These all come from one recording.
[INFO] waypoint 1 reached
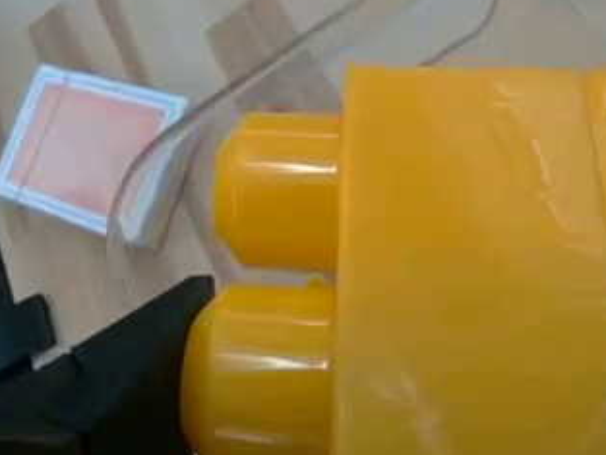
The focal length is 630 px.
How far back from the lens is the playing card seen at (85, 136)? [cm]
28.4
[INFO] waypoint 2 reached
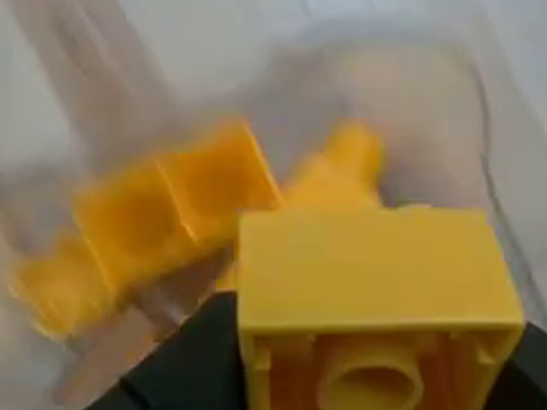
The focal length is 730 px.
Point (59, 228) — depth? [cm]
29.6
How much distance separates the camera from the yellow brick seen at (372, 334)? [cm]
8.8
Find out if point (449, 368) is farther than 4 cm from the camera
yes
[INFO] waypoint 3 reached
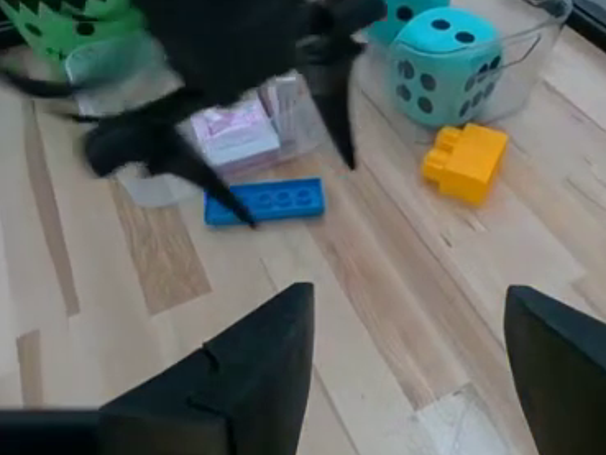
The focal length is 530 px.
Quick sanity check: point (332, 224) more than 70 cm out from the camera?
no
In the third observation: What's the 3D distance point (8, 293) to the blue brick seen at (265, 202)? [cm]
20.2
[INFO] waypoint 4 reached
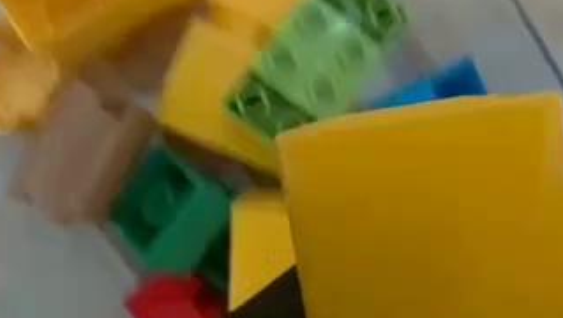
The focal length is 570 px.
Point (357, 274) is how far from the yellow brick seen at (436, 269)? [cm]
0.9
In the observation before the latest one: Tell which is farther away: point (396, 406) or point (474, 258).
point (474, 258)
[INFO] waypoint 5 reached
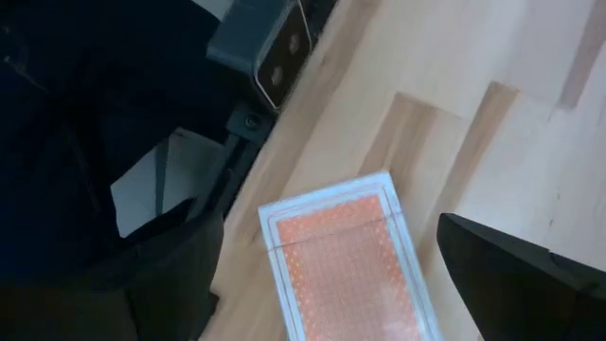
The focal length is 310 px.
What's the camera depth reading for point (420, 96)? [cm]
17.2
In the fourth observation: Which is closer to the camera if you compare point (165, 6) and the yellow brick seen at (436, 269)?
yellow brick seen at (436, 269)
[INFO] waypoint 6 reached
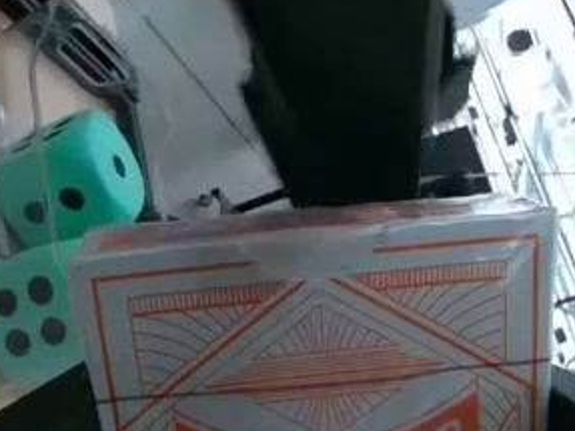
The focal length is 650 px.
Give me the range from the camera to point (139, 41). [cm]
376.1
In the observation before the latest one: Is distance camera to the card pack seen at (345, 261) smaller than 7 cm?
no
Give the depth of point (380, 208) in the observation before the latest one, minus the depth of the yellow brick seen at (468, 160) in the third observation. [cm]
-29.2
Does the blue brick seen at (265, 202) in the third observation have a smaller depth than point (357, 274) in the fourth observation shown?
no
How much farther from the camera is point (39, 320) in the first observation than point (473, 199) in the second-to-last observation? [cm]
12.9
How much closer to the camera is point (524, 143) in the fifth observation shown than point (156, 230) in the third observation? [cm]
29.0
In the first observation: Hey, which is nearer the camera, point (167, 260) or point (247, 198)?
point (247, 198)
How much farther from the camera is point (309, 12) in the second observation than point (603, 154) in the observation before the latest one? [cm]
15.1
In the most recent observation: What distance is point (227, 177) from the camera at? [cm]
434.1
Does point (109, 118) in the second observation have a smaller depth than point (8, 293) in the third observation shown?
yes
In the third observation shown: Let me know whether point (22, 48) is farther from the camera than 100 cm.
no
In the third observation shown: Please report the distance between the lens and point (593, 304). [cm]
38.0
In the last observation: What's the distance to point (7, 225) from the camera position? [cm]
46.0
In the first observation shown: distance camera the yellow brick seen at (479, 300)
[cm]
8.2
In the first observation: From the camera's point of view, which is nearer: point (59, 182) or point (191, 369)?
point (191, 369)
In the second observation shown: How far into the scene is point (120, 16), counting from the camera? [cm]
29.8
